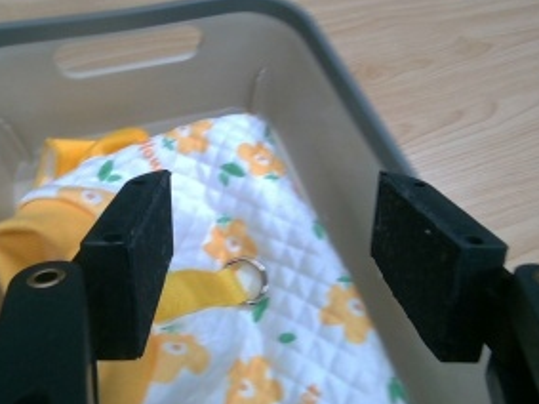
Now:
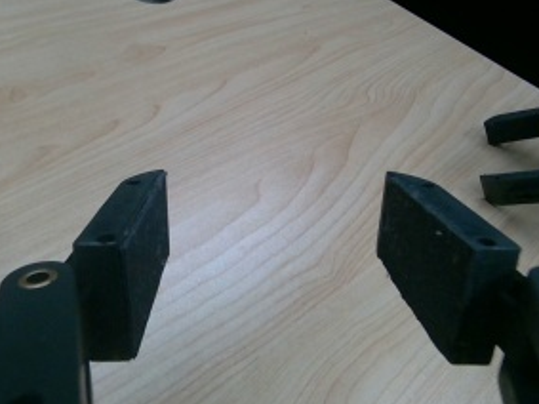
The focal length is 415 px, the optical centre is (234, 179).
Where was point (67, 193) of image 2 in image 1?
[432, 170]
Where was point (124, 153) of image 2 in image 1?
[473, 143]
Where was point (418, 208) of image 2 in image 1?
on the gripper
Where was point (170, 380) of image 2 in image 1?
out of view
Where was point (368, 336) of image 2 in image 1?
out of view
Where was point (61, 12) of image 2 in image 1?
out of view
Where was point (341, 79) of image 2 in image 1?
out of view
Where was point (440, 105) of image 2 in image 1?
out of view
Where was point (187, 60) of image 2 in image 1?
[514, 60]
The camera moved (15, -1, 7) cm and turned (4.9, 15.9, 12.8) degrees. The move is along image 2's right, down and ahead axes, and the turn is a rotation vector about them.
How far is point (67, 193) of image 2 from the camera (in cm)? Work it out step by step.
Same point in image 1: (432, 170)
Lens distortion: small
Corrected for the turn = (432, 170) rotated by (-4.9, -15.9, -12.8) degrees = (302, 177)
Shift in x = 302 − 67 = 235 px
Pixels from centre = 302 − 234 = 68 px
Depth = (focal length × move right − pixels from centre × move ahead) / shift = (415 × 15 − 68 × 7) / 235 = (6225 − 476) / 235 = 5749 / 235 = 24.5 cm
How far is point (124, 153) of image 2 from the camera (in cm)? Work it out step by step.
Same point in image 1: (473, 143)
Lens distortion: small
Corrected for the turn = (473, 143) rotated by (-4.9, -15.9, -12.8) degrees = (329, 146)
Shift in x = 329 − 124 = 205 px
Pixels from centre = 329 − 234 = 95 px
Depth = (focal length × move right − pixels from centre × move ahead) / shift = (415 × 15 − 95 × 7) / 205 = (6225 − 665) / 205 = 5560 / 205 = 27.1 cm
